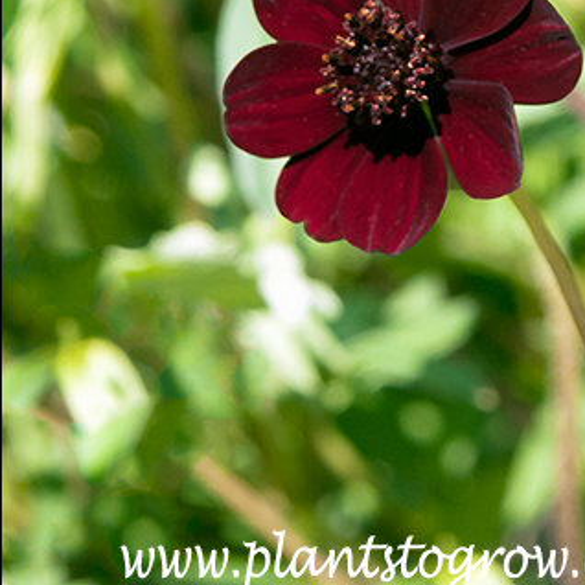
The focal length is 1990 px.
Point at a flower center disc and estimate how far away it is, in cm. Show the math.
Pixel: (379, 65)
Opposite edges: (341, 109), (414, 22)
Span in the image = √((414 − 341)² + (109 − 22)²) = 114 px
True span ≈ 1.3 cm
Depth = focal length × true span / span in the image = 1990 × 1.3 / 114 = 22.7 cm
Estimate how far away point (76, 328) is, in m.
0.30
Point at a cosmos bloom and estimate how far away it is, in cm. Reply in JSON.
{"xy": [398, 72], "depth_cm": 22.3}
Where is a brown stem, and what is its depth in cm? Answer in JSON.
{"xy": [571, 470], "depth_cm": 25.9}
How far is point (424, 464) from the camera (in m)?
0.33
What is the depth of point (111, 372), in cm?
28.5
